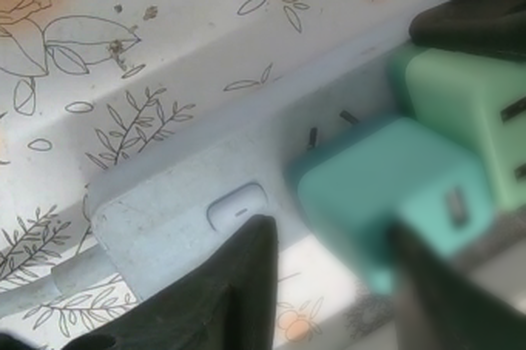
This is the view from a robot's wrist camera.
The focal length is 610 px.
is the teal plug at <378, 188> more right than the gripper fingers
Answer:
yes
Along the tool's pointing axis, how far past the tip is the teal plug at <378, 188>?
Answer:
0.4 inches
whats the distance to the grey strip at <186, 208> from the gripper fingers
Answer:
1.8 inches
